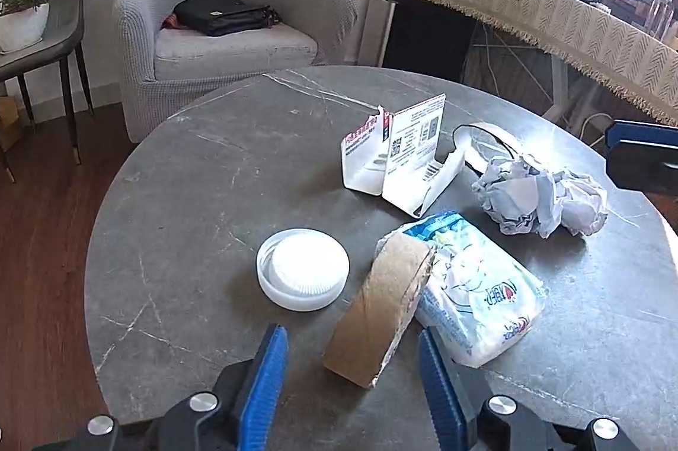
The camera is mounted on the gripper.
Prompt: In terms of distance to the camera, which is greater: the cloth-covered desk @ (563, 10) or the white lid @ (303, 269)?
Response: That's the cloth-covered desk.

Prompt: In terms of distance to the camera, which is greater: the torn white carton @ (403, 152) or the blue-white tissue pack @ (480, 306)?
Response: That's the torn white carton.

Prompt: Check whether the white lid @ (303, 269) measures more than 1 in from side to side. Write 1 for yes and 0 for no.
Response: 1

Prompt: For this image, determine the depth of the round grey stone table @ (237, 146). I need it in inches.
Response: Approximately 9.2 in.

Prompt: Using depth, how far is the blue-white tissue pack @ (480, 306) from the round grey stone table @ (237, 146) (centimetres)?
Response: Somewhere around 18.3 cm.

